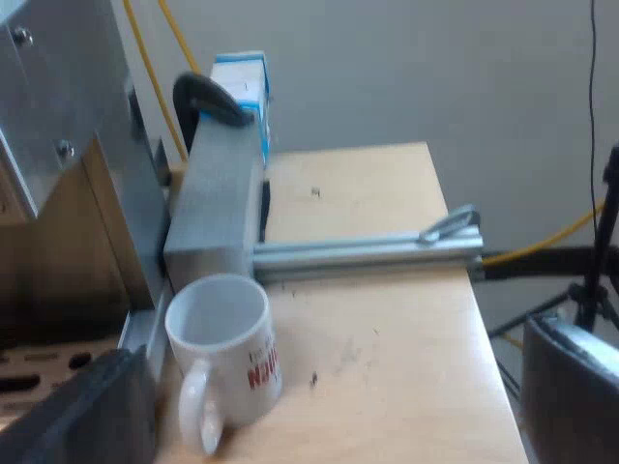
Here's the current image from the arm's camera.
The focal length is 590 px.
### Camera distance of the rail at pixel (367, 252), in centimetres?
Around 61.4 cm.

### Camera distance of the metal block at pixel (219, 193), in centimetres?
Around 63.4 cm.

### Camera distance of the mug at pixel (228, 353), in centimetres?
Around 44.2 cm.

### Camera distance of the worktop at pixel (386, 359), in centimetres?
Around 53.7 cm.

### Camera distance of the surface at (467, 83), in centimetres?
Around 134.0 cm.

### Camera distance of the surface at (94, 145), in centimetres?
Around 44.6 cm.

